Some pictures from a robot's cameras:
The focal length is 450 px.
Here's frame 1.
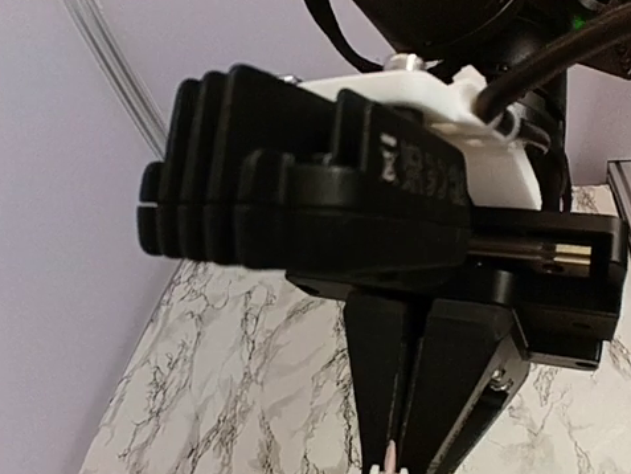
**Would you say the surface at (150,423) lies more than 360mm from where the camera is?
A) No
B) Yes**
B

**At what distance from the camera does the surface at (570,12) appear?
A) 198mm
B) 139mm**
B

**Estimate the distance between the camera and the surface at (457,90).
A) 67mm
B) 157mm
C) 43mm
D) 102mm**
A

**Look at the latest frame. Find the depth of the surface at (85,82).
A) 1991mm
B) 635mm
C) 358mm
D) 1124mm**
B

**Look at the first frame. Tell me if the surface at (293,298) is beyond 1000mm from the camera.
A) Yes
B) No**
B

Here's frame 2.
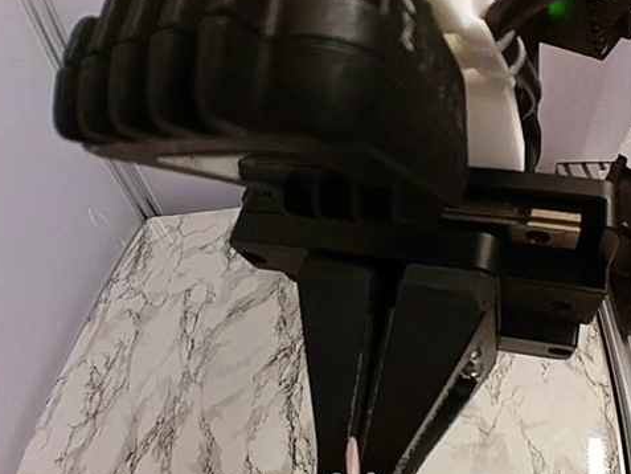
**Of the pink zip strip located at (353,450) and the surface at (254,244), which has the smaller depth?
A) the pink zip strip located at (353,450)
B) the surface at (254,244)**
A

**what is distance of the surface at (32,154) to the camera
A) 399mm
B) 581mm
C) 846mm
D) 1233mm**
B

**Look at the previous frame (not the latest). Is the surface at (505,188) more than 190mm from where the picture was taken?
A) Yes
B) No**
B

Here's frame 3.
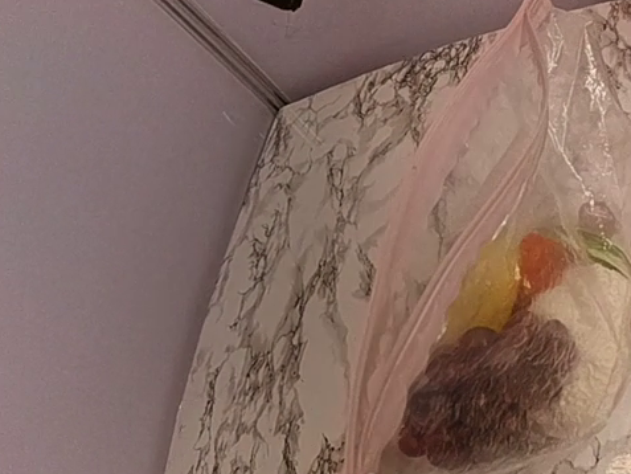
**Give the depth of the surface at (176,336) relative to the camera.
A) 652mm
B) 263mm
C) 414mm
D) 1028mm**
A

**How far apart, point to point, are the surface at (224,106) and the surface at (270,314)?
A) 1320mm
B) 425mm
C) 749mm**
B

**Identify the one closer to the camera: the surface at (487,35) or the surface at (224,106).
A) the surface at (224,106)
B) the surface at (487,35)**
B

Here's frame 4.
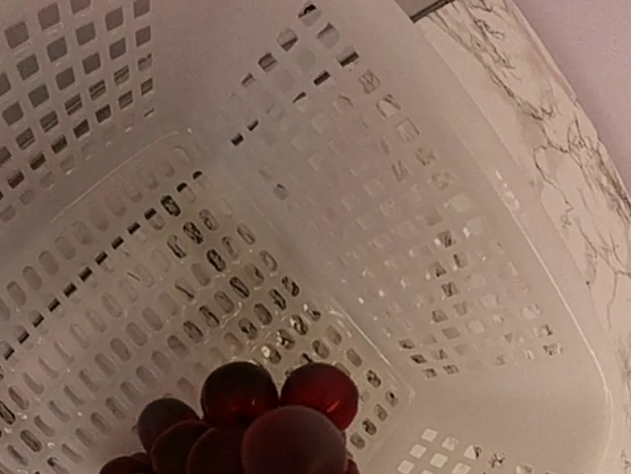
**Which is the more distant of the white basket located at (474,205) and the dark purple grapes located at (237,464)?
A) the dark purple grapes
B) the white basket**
B

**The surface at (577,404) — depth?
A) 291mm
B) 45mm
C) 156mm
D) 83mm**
C

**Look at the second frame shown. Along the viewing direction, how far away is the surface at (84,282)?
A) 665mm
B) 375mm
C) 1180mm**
A

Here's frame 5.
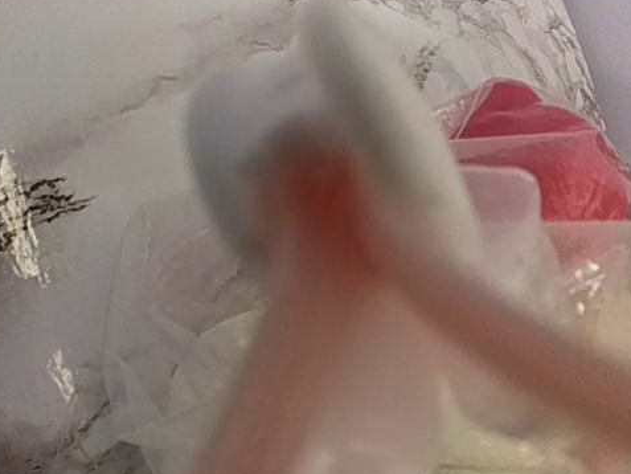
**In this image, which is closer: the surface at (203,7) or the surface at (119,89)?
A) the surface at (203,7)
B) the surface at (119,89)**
B

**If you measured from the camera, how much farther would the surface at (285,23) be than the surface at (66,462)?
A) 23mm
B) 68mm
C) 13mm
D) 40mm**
B

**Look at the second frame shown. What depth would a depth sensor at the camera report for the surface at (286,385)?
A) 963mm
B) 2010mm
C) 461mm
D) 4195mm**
C

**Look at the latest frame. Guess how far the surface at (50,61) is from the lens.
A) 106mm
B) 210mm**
A

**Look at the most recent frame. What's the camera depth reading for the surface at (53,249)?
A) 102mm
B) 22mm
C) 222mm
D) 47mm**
A

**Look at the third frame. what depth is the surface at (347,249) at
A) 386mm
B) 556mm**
B

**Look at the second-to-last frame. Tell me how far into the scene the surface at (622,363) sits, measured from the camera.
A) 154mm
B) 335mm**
B

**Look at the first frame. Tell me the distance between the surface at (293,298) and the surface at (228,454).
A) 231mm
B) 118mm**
A

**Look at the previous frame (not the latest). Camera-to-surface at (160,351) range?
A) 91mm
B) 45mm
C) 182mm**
C

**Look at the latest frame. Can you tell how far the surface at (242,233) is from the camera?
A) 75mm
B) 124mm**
B

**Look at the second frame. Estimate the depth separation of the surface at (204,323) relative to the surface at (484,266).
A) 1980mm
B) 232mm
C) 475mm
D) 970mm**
C

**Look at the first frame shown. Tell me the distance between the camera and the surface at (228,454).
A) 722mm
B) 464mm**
B

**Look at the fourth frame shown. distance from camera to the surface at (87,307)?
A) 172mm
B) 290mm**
A

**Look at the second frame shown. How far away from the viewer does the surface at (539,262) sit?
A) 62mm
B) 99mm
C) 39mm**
B

